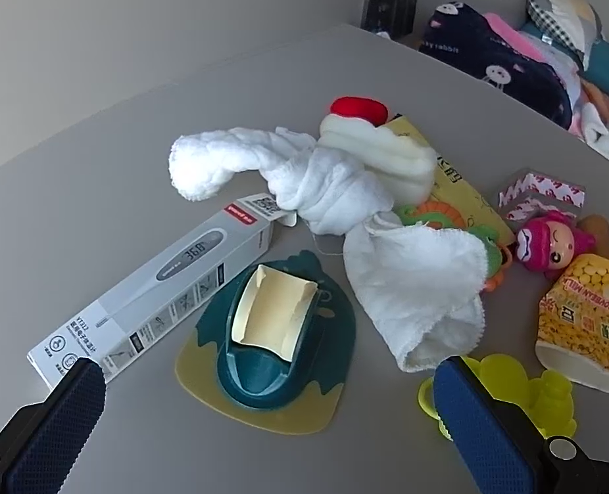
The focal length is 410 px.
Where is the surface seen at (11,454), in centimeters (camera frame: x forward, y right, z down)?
(5.7, -5.7, 4.1)

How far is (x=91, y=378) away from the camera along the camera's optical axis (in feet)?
0.30

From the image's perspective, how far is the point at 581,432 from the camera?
0.577ft

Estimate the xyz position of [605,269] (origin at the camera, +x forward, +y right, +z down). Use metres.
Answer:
(0.202, 0.189, 0.012)

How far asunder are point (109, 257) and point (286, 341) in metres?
0.13

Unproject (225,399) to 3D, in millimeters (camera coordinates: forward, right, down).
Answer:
(175, -35, 70)

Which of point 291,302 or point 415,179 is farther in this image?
point 415,179

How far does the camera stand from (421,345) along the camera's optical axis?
20.2cm

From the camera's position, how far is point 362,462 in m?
0.16

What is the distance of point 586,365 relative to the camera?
7.18 inches

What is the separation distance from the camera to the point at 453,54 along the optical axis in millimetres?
607

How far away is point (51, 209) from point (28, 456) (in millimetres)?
224

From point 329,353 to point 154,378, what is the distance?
0.09m

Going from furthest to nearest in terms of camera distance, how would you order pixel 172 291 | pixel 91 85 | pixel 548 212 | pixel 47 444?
pixel 91 85 → pixel 548 212 → pixel 172 291 → pixel 47 444

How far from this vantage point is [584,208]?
30.9cm

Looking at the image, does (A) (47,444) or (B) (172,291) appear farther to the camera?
(B) (172,291)

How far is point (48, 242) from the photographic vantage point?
0.22 metres

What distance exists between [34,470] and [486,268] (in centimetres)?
19.2

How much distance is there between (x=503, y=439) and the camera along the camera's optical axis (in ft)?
0.23

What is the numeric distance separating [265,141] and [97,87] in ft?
0.65

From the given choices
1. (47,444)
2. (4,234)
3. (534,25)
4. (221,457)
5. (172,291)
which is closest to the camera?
(47,444)

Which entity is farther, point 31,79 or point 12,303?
point 31,79

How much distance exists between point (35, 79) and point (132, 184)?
13.1 centimetres
